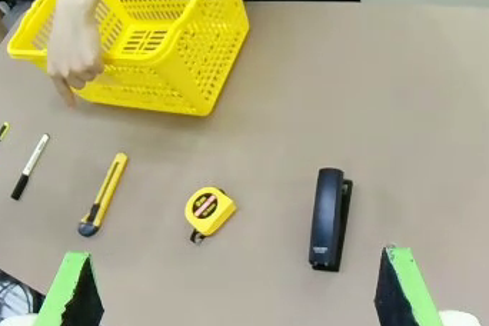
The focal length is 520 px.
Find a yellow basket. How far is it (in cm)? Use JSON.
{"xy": [147, 23], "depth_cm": 99.3}
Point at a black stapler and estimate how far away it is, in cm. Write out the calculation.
Location: (329, 218)
Opposite edges: (322, 271), (336, 169)
Size in pixels = √((336 - 322)² + (271 - 169)²) = 103 px
Actual size ≈ 12.0 cm
Distance = focal length × actual size / size in pixels = 520 × 12.0 / 103 = 60.6 cm
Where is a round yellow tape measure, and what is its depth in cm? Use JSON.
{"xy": [209, 208], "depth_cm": 67.7}
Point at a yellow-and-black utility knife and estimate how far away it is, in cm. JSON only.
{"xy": [103, 195], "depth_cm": 78.1}
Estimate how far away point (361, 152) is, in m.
0.658
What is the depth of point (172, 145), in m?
0.794
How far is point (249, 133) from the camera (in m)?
0.749
